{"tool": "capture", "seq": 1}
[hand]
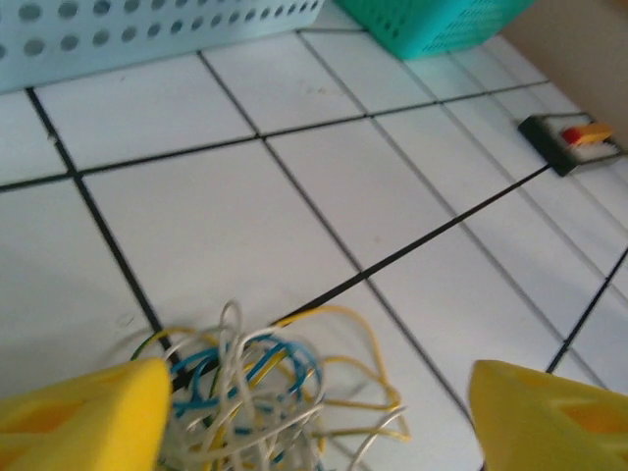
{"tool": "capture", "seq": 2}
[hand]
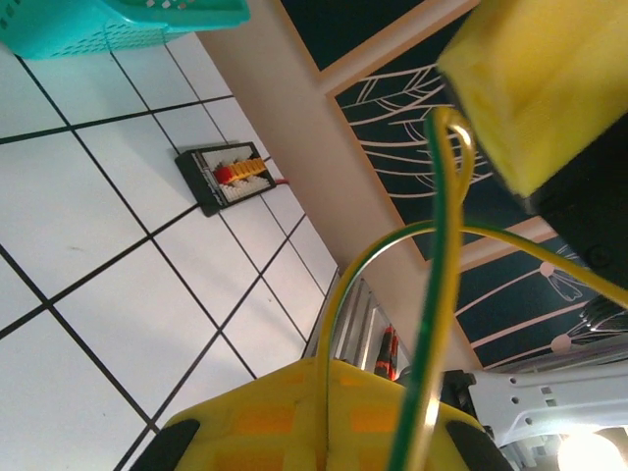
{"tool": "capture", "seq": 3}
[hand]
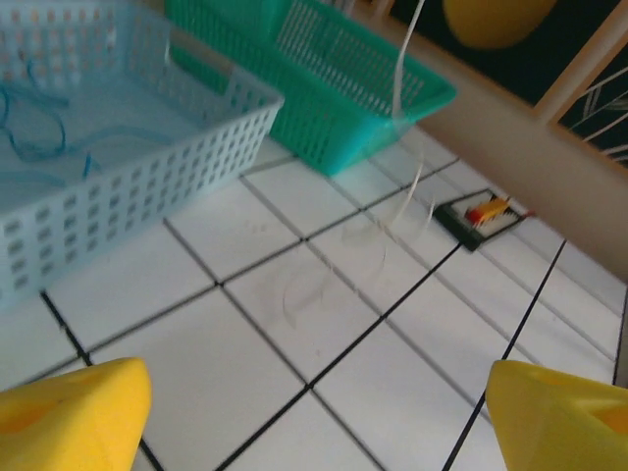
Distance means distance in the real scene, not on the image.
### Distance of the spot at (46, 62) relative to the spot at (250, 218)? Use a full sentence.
The distance separating the spot at (250, 218) and the spot at (46, 62) is roughly 23.9 cm.

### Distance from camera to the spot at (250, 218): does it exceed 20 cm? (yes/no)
Yes.

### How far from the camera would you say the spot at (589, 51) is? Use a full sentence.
Looking through the camera, the spot at (589, 51) is about 54.4 cm away.

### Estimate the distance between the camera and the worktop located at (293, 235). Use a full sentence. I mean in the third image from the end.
The worktop located at (293, 235) has a depth from the camera of 19.6 cm.

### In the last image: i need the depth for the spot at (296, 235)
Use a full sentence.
The estimated depth of the spot at (296, 235) from the camera is 36.5 cm.

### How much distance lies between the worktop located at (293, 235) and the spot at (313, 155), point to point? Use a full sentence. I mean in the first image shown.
A string stretched from the worktop located at (293, 235) to the spot at (313, 155) would measure 6.5 cm.

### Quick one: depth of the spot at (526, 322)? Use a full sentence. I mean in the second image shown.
Looking through the camera, the spot at (526, 322) is about 65.8 cm away.

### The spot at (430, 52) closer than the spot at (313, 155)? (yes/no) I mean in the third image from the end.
No.

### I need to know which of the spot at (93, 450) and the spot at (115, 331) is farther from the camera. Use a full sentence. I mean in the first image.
Looking at the spot at (93, 450) and the spot at (115, 331), the one further back is the spot at (115, 331).

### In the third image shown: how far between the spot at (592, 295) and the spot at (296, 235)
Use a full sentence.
The direct distance between the spot at (592, 295) and the spot at (296, 235) works out to 40.0 cm.

